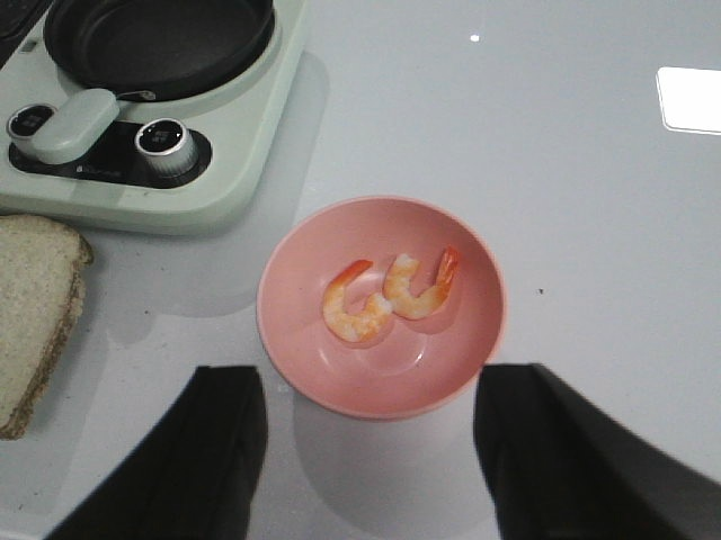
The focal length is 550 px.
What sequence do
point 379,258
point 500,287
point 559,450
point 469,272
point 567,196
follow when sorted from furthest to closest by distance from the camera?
point 567,196
point 379,258
point 469,272
point 500,287
point 559,450

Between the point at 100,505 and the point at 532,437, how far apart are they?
0.07 meters

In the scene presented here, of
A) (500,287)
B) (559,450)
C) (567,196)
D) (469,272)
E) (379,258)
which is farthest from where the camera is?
(567,196)

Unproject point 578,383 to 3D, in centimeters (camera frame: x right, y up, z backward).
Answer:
(13.0, -7.4, -32.7)

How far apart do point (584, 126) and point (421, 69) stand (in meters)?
0.14

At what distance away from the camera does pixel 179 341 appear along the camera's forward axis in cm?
35.4

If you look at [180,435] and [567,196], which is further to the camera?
[567,196]

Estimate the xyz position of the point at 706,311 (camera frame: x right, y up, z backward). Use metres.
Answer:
(0.218, -0.034, -0.348)

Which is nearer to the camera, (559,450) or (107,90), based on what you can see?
(559,450)

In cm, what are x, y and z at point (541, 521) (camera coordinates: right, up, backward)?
(2.5, -3.6, -7.7)

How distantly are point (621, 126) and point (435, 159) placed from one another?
0.15 m

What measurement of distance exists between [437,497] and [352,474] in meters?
0.05

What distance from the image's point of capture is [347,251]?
13.73 inches

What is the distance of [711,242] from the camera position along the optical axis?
37.4 cm

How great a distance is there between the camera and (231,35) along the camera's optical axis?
0.42 metres

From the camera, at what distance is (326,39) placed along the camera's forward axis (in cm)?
50.6

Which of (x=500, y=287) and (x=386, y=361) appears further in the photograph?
(x=386, y=361)

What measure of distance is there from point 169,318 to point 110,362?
1.69 inches

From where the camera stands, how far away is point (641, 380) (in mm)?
327

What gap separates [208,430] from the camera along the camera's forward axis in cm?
9.2

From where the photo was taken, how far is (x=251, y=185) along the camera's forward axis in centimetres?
36.4

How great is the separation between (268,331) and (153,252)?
0.470ft

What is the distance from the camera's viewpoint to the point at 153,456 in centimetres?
8.6
